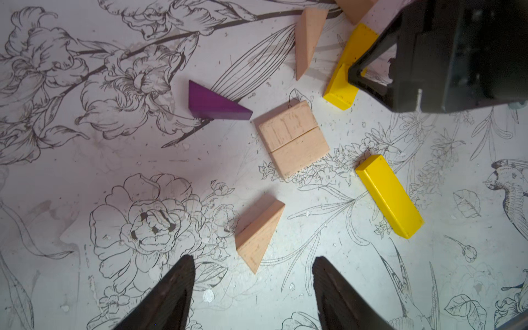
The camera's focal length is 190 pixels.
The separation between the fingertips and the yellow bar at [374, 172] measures eighteen centimetres.
